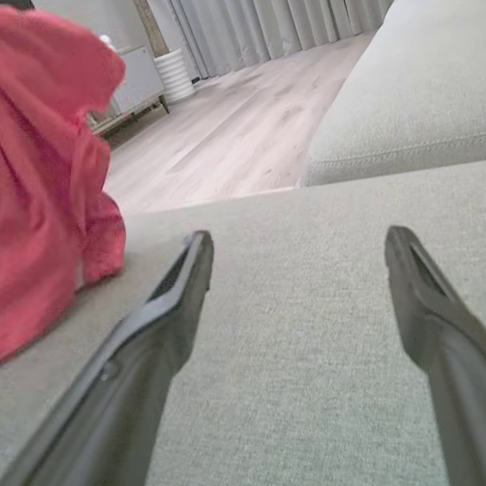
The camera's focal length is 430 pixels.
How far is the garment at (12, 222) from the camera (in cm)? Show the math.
True size ≈ 25.4 cm
Opposite edges: (12, 7), (12, 355)
Apparent size = 355 − 7 = 348 px
Distance from the camera = focal length × true size / apparent size = 430 × 25.4 / 348 = 31.4 cm
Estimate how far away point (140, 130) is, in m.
2.880
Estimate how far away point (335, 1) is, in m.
3.378
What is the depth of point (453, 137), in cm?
49.0
